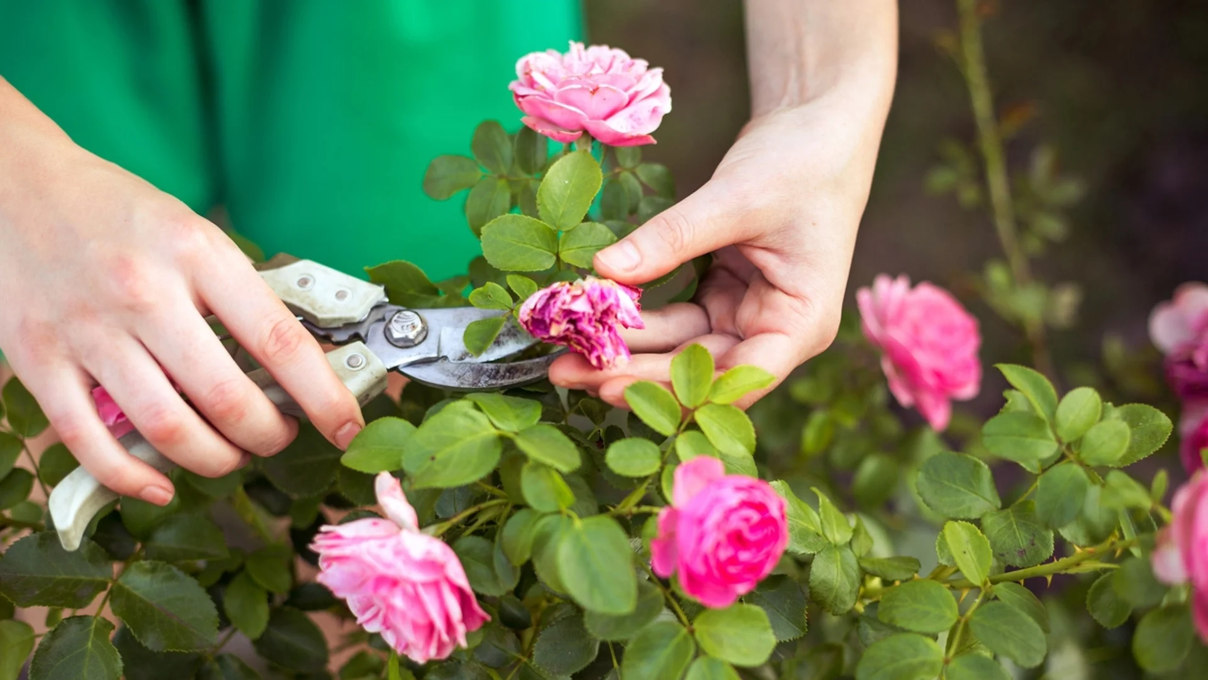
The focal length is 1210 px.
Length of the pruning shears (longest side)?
Roughly 200mm

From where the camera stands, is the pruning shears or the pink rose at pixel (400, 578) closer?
The pink rose

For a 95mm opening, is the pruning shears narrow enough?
Yes

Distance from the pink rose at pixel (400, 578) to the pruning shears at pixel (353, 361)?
Roughly 129mm

